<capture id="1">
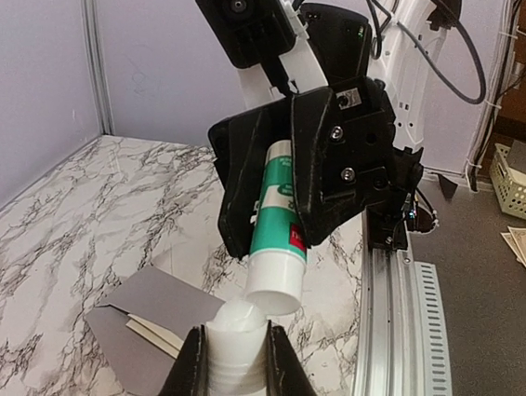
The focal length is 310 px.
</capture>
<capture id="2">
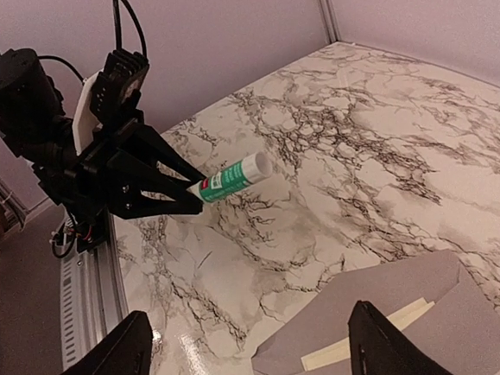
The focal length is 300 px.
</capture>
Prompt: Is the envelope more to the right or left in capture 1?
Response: Left

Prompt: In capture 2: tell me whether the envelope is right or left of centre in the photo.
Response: Right

